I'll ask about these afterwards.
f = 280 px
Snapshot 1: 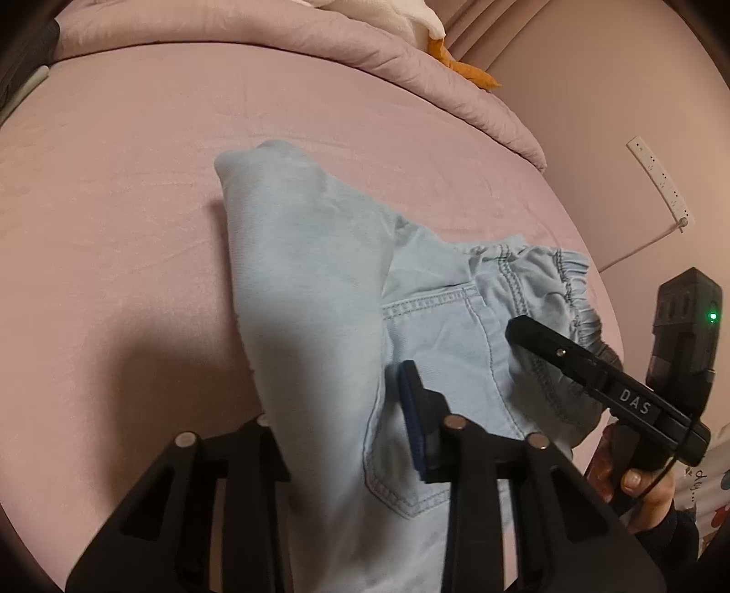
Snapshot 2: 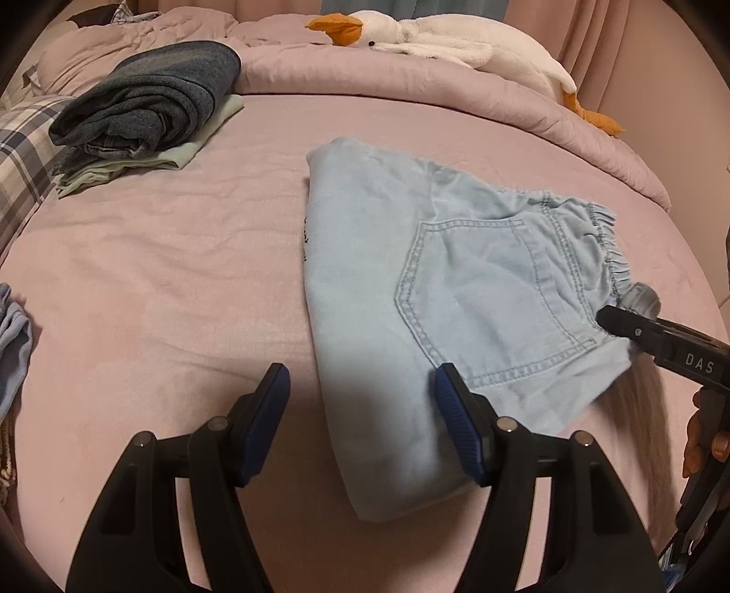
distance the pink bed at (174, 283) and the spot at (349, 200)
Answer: They're about 11.0 centimetres apart.
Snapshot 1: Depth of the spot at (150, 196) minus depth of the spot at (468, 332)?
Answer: I'd say -5.4 centimetres.
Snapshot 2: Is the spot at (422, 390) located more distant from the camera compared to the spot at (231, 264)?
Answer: nope
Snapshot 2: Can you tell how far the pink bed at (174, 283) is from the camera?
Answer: Its depth is about 13.1 centimetres.
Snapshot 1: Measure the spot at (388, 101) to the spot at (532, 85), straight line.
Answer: approx 121.8 centimetres
